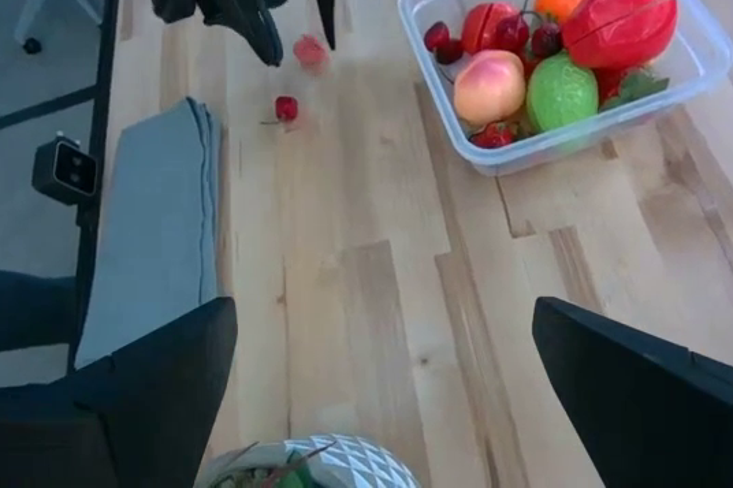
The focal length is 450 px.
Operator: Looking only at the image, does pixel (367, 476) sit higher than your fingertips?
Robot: no
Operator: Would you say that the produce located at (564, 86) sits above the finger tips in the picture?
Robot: yes
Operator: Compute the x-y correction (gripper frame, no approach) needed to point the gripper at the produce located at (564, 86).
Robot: right by 12.7 centimetres, up by 4.8 centimetres
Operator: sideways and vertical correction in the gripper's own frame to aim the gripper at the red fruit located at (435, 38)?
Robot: right by 5.2 centimetres, up by 8.2 centimetres
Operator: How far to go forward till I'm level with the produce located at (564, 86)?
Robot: about 21.7 centimetres
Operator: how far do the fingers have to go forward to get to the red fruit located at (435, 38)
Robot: about 30.1 centimetres
